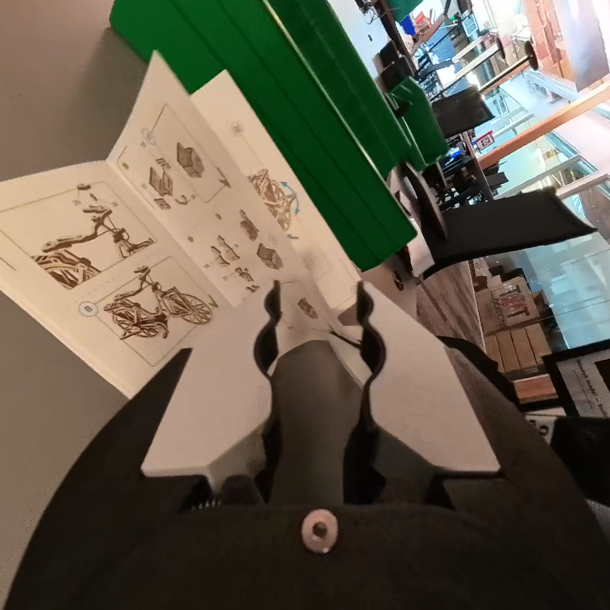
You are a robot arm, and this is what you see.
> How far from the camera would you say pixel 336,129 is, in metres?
0.247 metres
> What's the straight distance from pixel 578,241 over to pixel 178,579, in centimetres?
635.8 centimetres
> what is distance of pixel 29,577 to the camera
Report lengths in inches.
1.9 inches
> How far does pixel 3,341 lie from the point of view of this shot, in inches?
5.2 inches
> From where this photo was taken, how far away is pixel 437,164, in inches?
49.1 inches
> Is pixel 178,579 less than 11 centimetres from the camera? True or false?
true
